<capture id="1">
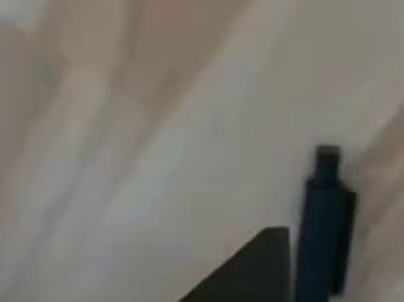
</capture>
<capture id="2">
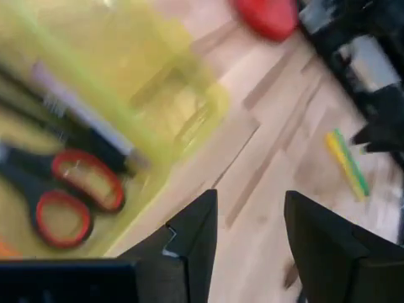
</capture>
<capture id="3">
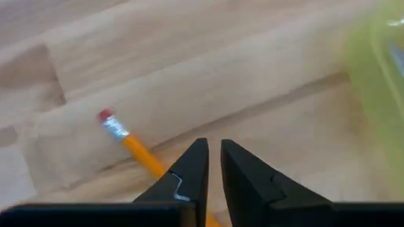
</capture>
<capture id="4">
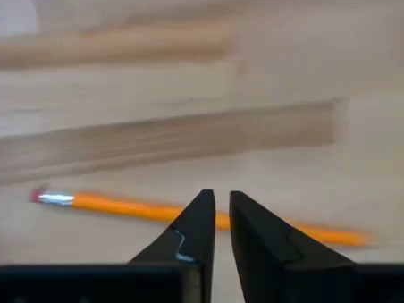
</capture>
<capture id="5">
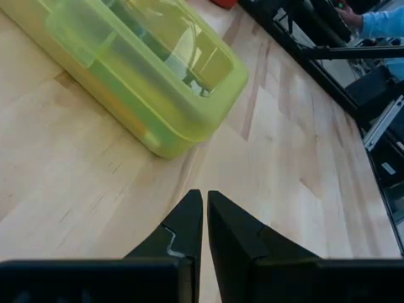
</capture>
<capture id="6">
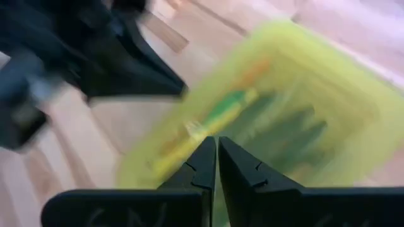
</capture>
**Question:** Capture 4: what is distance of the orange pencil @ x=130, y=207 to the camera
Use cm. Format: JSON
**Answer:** {"answer_cm": 15.2}

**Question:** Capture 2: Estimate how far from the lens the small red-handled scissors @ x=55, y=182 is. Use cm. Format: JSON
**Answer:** {"answer_cm": 21.8}

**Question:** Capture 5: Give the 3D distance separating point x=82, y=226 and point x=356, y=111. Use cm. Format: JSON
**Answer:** {"answer_cm": 71.9}

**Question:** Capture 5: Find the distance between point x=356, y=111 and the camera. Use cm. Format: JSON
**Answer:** {"answer_cm": 69.4}

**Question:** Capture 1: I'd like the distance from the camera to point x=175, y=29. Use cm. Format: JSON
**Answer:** {"answer_cm": 12.3}

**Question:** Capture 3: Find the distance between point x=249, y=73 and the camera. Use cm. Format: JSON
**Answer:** {"answer_cm": 14.5}

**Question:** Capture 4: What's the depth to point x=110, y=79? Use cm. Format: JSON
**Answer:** {"answer_cm": 13.4}

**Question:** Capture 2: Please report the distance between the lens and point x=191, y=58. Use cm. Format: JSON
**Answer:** {"answer_cm": 33.6}

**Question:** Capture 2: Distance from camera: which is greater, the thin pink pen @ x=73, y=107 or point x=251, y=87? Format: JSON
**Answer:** {"answer": "point x=251, y=87"}

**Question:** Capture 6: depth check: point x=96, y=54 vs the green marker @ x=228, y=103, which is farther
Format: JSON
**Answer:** {"answer": "green marker @ x=228, y=103"}

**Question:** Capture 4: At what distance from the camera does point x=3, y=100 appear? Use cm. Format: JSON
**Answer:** {"answer_cm": 13.4}

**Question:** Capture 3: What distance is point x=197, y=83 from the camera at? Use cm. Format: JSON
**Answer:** {"answer_cm": 14.5}

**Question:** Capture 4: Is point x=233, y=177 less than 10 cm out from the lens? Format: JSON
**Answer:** {"answer": false}

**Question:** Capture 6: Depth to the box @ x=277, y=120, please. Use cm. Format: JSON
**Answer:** {"answer_cm": 20.6}

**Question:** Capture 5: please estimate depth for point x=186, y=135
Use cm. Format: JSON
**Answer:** {"answer_cm": 18.1}

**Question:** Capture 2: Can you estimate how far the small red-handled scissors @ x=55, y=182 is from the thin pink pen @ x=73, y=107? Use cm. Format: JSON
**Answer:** {"answer_cm": 6.4}

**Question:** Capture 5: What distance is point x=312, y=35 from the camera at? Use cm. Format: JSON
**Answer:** {"answer_cm": 87.8}

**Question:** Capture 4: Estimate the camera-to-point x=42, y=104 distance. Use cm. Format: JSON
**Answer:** {"answer_cm": 13.5}

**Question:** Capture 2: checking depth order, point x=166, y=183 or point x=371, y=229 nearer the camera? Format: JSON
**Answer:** {"answer": "point x=166, y=183"}

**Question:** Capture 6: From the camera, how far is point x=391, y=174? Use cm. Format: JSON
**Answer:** {"answer_cm": 16.5}

